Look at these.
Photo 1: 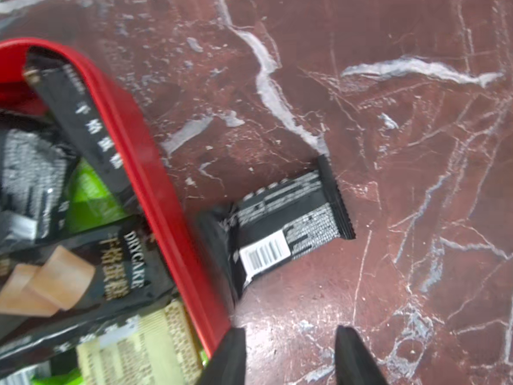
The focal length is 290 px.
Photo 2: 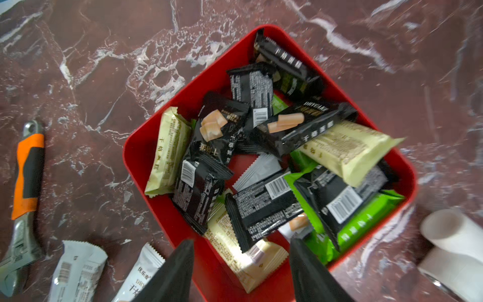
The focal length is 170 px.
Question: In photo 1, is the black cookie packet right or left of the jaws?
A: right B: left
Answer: B

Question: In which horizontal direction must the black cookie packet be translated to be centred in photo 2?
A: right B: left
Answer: B

